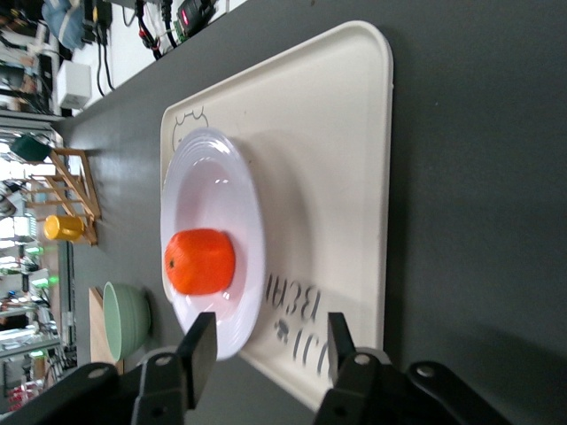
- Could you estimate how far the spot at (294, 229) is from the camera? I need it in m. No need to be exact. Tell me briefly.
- I'd estimate 0.28 metres.
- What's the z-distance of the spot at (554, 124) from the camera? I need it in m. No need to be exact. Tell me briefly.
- 0.15 metres, roughly.
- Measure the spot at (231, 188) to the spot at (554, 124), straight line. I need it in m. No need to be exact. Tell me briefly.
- Straight line: 0.27 metres.
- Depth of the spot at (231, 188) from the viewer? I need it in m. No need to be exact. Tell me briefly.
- Roughly 0.35 metres from the viewpoint.
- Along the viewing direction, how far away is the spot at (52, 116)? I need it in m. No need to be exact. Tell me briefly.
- About 1.33 metres from the camera.
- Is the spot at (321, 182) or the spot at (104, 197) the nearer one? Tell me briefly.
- It's the spot at (321, 182).
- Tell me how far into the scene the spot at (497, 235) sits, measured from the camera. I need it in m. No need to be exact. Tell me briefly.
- Looks like 0.16 metres.
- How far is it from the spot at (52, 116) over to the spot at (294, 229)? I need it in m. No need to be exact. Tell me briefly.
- It's about 1.46 metres.
